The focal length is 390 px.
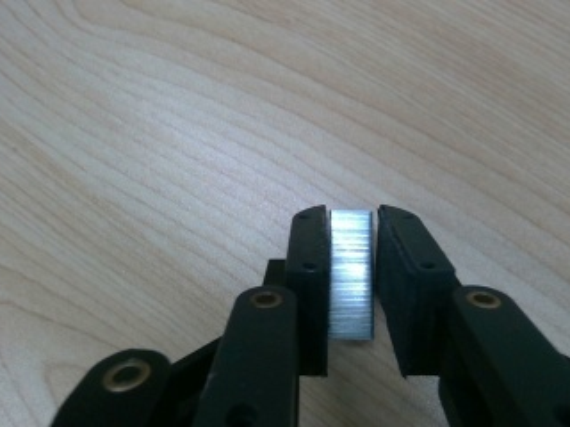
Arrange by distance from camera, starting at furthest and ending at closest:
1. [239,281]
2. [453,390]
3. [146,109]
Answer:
[146,109]
[239,281]
[453,390]

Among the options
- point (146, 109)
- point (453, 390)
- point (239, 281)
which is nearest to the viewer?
point (453, 390)

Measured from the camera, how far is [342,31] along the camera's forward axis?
0.452ft

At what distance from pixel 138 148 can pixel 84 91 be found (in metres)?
0.032

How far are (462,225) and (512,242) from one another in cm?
1.5

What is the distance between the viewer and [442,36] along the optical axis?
13.2 centimetres

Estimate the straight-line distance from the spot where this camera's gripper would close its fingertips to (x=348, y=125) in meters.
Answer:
0.039

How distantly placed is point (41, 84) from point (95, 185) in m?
0.047

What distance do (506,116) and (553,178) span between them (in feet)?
0.082

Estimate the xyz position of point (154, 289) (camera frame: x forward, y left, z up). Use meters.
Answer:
(0.118, 0.038, -0.022)

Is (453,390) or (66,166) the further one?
(66,166)

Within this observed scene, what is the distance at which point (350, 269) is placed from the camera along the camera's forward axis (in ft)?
0.291

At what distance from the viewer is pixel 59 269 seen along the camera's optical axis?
12.3 cm

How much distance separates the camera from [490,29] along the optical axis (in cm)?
13.1

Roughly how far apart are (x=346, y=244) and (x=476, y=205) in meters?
0.050

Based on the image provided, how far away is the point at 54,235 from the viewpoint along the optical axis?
127 millimetres

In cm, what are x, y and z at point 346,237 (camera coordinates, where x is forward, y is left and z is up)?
(9.1, -1.5, -0.6)

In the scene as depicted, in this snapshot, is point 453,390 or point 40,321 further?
point 40,321

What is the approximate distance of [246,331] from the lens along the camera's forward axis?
0.062m

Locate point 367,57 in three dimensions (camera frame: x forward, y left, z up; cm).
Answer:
(13.3, -2.9, 5.5)

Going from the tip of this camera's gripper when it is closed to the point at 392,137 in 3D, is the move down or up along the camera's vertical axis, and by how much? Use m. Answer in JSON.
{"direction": "up", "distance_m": 0.031}

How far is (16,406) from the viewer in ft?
0.370

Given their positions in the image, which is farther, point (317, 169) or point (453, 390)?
point (317, 169)

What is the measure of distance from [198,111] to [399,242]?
0.285ft

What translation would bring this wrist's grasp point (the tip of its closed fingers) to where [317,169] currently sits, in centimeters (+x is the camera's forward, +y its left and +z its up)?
(1.2, 0.8, 2.0)

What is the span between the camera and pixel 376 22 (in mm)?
137

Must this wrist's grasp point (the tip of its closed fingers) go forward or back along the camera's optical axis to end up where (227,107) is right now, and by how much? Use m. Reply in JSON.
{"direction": "forward", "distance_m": 0.023}
